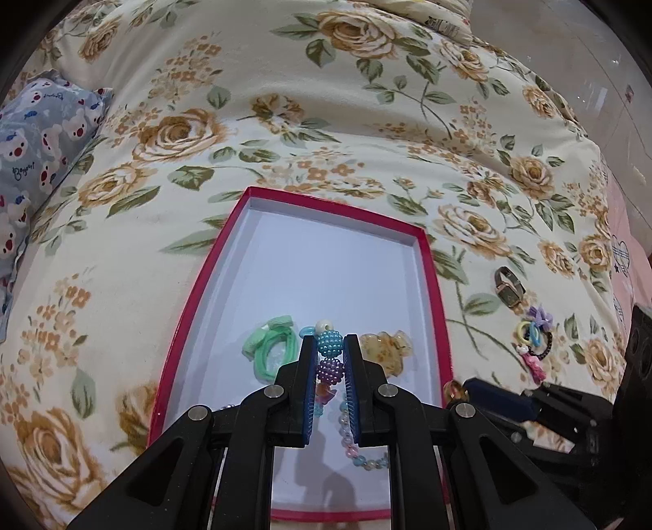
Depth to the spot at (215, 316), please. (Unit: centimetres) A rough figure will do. Looks like 19 centimetres.
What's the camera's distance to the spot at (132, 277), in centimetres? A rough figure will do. Depth: 20 centimetres.
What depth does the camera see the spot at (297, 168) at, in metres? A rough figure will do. About 0.37 metres.
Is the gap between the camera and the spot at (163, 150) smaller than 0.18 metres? Nope
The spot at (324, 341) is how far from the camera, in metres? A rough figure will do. 0.12 metres, roughly.
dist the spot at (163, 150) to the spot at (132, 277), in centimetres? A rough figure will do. ~28 centimetres
